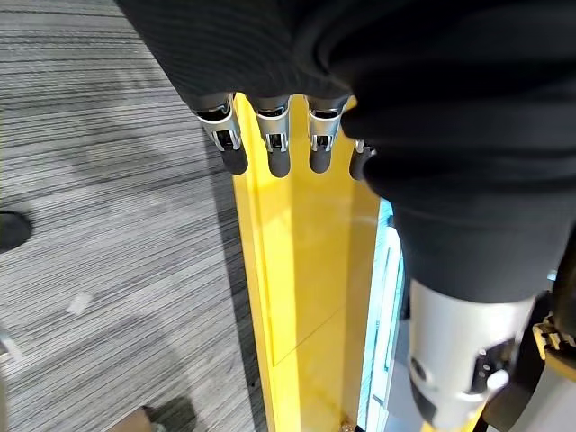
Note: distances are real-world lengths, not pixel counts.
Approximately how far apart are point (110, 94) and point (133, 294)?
40.3cm

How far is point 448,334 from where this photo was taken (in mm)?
69

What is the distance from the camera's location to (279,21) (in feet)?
0.193

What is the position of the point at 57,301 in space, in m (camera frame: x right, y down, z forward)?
(-0.444, 0.129, 0.529)

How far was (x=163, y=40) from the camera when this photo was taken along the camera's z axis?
0.068m

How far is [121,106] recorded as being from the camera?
51.7 cm

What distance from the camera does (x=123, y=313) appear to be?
2.036 ft

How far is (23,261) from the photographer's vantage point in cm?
47.8

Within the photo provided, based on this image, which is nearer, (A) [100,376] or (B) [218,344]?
(A) [100,376]

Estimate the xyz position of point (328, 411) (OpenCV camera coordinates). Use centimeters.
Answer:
(12.4, 64.1, 100.8)

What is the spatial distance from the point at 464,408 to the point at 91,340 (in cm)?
71.6

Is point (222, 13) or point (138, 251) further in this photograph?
point (138, 251)

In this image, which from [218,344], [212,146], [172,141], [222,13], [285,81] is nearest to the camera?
[222,13]

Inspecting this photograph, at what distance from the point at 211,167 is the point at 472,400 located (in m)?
0.676

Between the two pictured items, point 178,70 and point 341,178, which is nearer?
point 178,70

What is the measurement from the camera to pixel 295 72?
74 millimetres

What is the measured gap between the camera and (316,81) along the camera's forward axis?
0.256 ft

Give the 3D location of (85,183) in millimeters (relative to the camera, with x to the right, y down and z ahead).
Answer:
(-376, -89, 511)

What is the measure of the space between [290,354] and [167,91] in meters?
0.671

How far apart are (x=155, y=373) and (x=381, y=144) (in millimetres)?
840

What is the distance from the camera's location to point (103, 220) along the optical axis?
0.547 m

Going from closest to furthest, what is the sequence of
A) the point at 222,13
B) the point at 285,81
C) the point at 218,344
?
the point at 222,13
the point at 285,81
the point at 218,344

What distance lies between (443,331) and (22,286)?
66.0 centimetres
